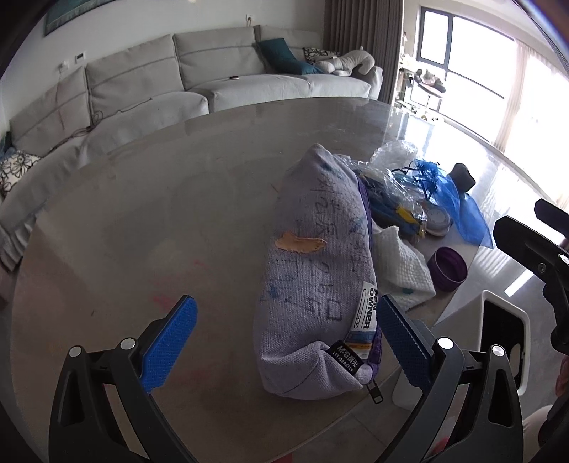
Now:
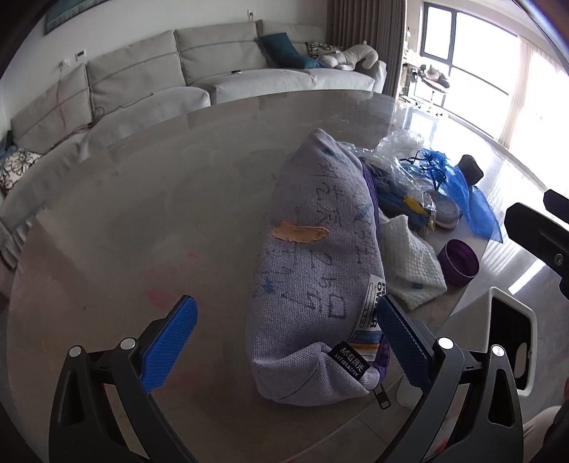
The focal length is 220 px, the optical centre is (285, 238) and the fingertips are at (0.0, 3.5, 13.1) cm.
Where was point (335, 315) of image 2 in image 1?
[332, 317]
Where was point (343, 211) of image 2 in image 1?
[339, 224]
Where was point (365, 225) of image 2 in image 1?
[359, 236]
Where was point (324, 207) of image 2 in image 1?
[322, 220]
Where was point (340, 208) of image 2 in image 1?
[336, 221]
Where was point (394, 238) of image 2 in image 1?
[386, 247]
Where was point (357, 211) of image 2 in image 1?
[352, 223]
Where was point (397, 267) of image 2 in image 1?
[388, 274]
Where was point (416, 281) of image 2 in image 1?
[406, 286]
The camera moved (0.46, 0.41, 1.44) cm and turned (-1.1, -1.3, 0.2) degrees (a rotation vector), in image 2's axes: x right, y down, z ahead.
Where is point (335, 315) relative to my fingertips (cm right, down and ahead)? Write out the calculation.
Match in image 1: (332, 317)
Lens distortion: small
Without the rotation = (332, 317) rotated by (1.1, 1.3, -0.2) degrees = (337, 312)
Parallax in y = 312 - 315 = -3 px, too small to triangulate
Estimated depth ≈ 10.5 cm
Right of the camera ≈ 2.5 cm
Down from the camera ≈ 3.9 cm
From the fingertips = (right, down, depth) - fingertips = (2.5, 3.9, 10.5) - (0.0, 3.5, 13.1) = (2.5, 0.4, -2.6) cm
Between the fingers? maybe
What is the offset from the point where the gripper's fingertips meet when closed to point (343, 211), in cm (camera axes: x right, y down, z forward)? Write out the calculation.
Match in image 1: (339, 224)
Lens distortion: small
Without the rotation = (339, 224) rotated by (1.1, 1.3, -0.2) degrees = (344, 219)
Parallax in y = 219 - 211 = 8 px, too small to triangulate
Estimated depth ≈ 14.0 cm
Right of the camera = (x - centre x) * depth / focal length = (343 - 285) * 14.0 / 220 = 3.7 cm
Down from the camera = (y - centre y) * depth / focal length = (211 - 238) * 14.0 / 220 = -1.7 cm
From the fingertips = (right, down, depth) - fingertips = (3.7, -1.7, 14.0) - (0.0, 3.5, 13.1) = (3.7, -5.2, 0.9) cm
Between the fingers? no
